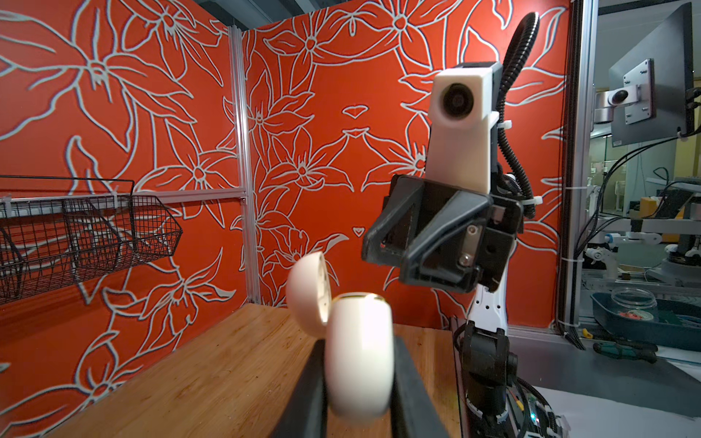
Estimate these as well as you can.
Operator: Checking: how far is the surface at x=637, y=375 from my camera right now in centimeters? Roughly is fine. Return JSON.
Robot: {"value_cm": 52}
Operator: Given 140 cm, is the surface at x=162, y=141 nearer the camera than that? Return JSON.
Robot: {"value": true}
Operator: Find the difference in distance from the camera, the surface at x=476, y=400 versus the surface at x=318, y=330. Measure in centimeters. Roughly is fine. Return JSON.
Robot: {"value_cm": 35}
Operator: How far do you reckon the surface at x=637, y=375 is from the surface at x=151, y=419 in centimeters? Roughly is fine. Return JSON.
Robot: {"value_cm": 98}
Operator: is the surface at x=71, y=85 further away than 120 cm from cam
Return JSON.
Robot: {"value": false}
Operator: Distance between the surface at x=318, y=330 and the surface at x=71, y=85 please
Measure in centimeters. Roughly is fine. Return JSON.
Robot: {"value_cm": 74}
